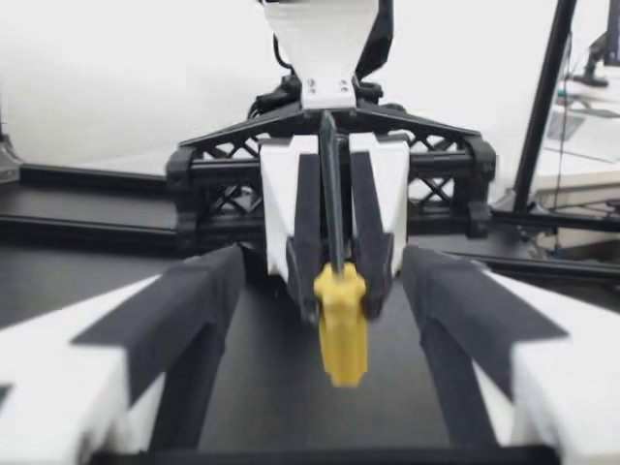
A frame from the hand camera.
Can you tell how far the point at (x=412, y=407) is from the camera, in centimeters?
Roughly 48.7 centimeters.
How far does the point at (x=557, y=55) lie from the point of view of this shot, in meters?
0.792 meters from the camera.
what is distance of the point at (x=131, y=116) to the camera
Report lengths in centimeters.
Roughly 90.7 centimeters.
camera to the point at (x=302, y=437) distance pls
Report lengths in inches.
Approximately 17.6 inches.
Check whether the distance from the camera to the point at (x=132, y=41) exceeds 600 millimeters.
Yes
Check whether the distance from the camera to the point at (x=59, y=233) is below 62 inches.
Yes
